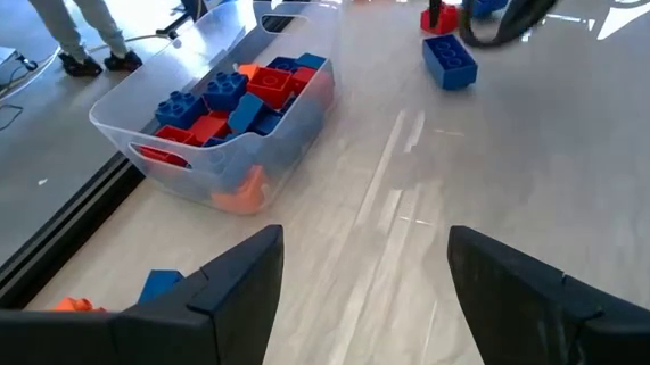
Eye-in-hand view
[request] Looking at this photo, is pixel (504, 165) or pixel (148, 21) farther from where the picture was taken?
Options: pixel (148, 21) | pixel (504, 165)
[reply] pixel (148, 21)
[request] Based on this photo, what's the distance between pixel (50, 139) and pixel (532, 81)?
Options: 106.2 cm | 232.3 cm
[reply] 232.3 cm
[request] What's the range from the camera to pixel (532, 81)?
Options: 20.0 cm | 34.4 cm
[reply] 34.4 cm
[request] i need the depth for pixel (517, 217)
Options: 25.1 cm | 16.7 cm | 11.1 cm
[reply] 25.1 cm
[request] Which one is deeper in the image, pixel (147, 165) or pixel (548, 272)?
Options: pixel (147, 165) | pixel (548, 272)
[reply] pixel (147, 165)
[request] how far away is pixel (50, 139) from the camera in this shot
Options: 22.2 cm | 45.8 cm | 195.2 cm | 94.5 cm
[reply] 195.2 cm
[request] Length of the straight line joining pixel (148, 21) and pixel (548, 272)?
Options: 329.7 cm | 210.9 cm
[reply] 329.7 cm
